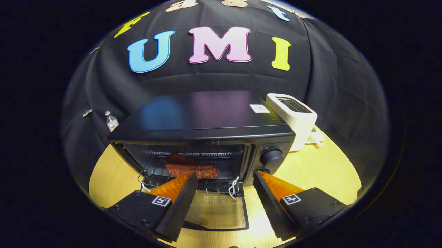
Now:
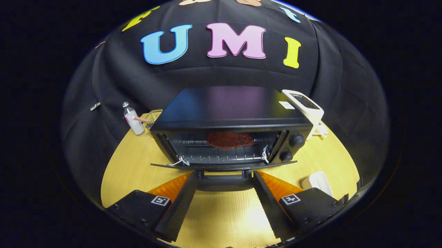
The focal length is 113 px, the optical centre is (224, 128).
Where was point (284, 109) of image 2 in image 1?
[252, 114]
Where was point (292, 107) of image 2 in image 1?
[268, 111]
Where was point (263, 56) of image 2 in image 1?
[249, 59]
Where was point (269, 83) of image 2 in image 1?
[257, 88]
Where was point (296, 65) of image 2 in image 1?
[286, 67]
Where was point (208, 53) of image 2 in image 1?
[190, 59]
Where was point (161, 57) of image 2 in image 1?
[145, 65]
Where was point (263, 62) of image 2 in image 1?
[250, 65]
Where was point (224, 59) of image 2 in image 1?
[206, 64]
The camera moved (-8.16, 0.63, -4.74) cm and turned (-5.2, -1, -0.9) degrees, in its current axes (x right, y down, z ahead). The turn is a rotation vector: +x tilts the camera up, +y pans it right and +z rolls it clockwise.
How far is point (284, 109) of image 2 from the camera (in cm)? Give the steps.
Match in image 1: (252, 114)
Lens distortion: too large to triangulate
Depth by eye ≈ 21.9 cm
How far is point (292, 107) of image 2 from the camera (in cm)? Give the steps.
Match in image 1: (268, 111)
Lens distortion: too large to triangulate
Depth by eye ≈ 23.0 cm
